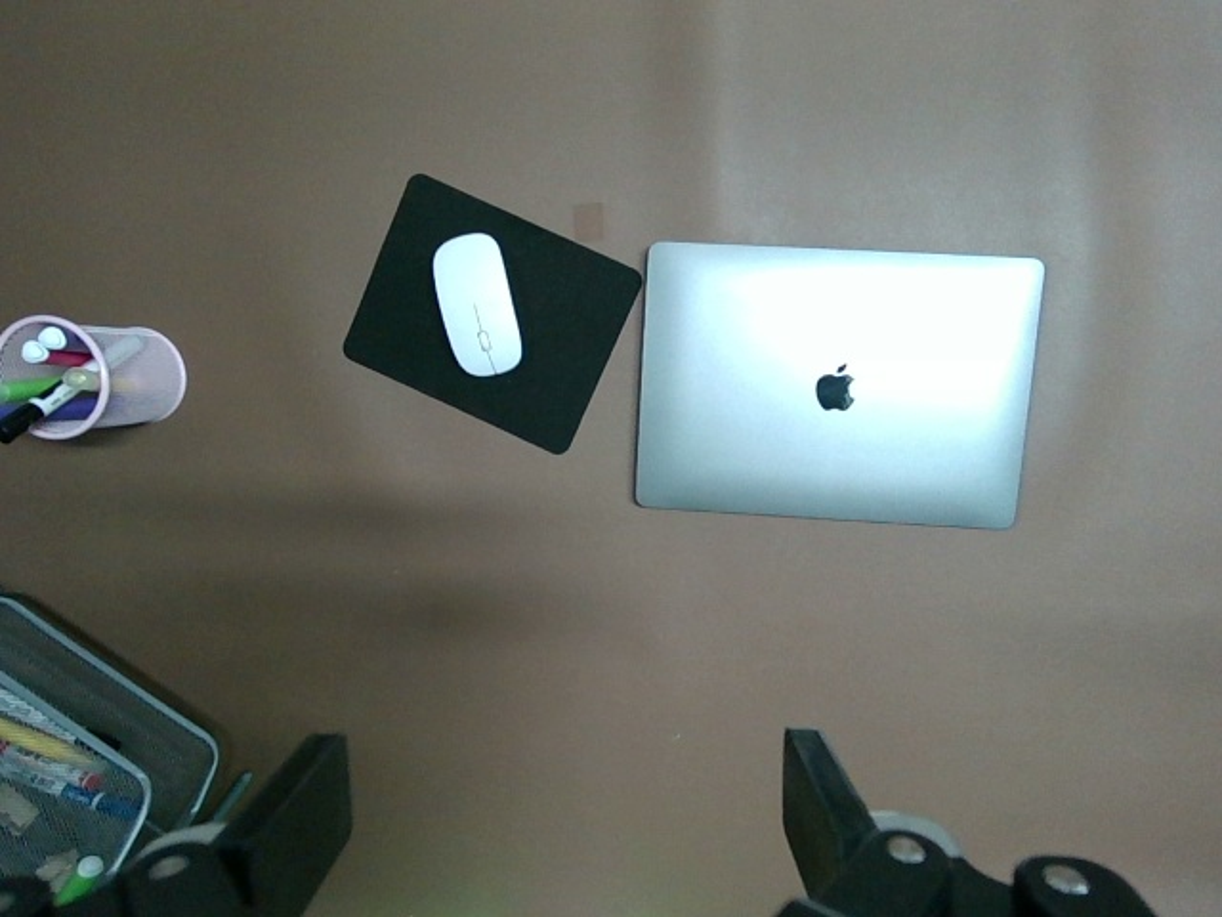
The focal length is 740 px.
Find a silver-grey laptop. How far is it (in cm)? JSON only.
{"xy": [821, 383], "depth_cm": 58.0}
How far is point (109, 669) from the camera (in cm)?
63.1
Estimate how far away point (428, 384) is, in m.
0.61
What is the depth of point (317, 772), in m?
0.13
